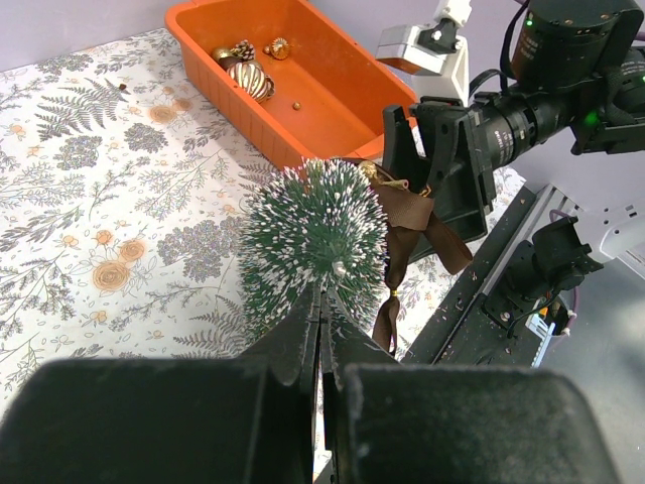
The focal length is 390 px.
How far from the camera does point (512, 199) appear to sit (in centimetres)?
78.9

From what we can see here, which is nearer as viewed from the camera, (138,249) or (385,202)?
(385,202)

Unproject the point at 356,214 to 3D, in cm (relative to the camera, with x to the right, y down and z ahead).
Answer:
(1.4, -1.3, 16.6)

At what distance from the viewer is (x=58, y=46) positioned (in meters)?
0.611

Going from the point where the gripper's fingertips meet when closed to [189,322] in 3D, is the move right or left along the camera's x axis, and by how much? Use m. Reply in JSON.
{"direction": "left", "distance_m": 0.160}

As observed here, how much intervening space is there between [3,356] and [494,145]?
1.667ft

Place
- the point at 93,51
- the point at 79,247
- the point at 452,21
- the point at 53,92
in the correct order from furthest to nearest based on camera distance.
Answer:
1. the point at 93,51
2. the point at 53,92
3. the point at 79,247
4. the point at 452,21

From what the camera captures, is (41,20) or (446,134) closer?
(446,134)

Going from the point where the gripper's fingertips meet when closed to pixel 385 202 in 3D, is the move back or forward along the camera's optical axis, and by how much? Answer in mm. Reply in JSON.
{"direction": "forward", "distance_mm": 74}

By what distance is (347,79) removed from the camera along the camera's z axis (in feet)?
2.391

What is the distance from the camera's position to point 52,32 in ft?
1.940

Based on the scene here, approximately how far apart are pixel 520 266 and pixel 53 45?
2.674 ft

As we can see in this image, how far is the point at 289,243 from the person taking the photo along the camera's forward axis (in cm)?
16.9

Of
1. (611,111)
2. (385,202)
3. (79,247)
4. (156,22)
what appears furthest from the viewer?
(156,22)

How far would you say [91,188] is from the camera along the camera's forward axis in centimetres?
52.2

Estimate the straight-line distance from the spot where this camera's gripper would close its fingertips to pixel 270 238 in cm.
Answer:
4.0

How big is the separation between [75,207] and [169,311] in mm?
189

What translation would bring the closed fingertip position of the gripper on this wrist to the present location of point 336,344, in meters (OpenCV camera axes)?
(0.005, 0.003, -0.062)

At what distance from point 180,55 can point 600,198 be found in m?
0.872

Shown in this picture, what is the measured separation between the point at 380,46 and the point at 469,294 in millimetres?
452

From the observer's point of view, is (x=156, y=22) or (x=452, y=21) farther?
(x=156, y=22)

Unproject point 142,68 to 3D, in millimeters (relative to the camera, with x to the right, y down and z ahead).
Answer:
(-308, -302, 662)

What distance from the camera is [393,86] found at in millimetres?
679

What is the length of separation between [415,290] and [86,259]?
1.472 feet

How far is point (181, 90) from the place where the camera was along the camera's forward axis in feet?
2.171

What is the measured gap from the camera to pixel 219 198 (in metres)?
0.575

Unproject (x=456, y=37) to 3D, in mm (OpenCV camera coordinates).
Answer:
(91, -143, 268)
